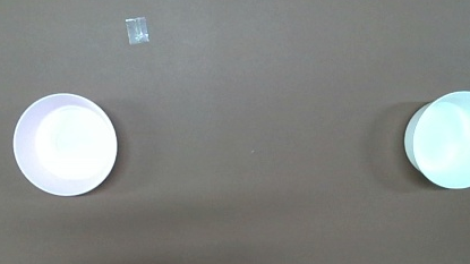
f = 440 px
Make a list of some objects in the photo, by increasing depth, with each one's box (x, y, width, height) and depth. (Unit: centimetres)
1. clear tape piece: [126, 17, 23, 28], 53.9 cm
2. white bowl: [14, 94, 104, 102], 55.4 cm

